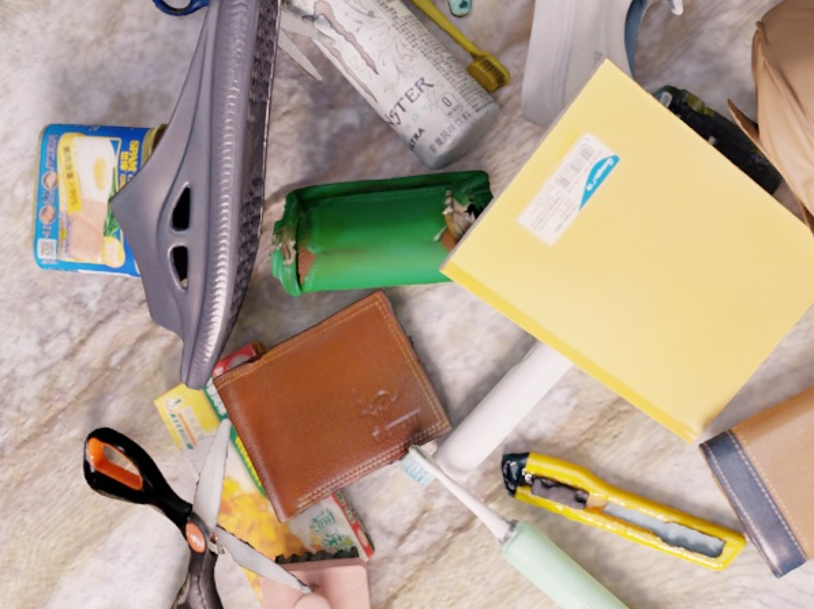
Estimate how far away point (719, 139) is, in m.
0.720
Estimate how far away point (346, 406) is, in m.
0.757
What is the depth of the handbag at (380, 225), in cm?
73.8
